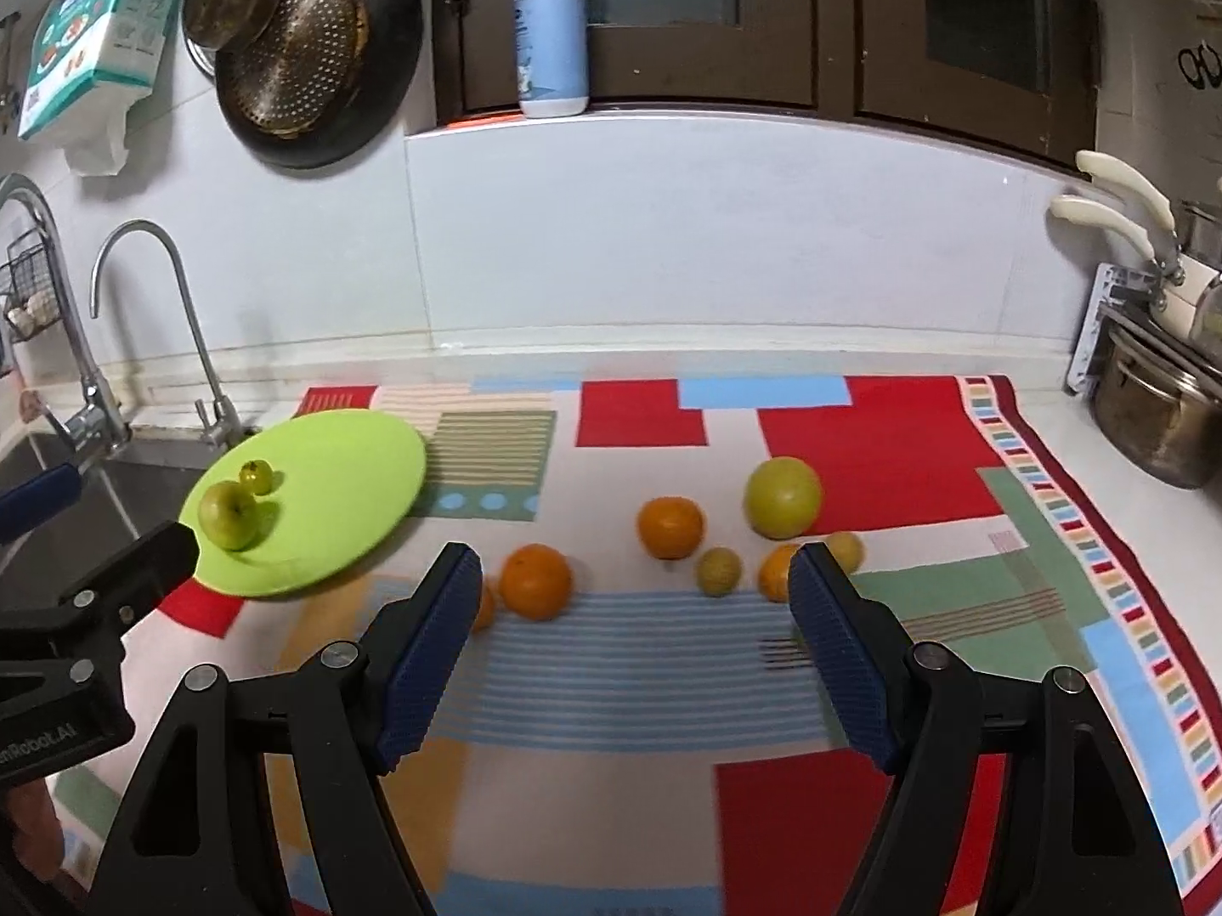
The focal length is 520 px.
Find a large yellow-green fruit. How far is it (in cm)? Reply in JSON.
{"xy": [783, 495], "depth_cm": 29.9}
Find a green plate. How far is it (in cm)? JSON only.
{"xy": [347, 467], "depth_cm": 37.3}
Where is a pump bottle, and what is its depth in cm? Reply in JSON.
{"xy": [551, 34], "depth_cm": 34.1}
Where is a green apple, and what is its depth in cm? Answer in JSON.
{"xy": [229, 514], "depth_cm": 27.1}
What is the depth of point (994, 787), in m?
0.153
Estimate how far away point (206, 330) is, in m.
0.460
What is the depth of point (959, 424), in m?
0.415
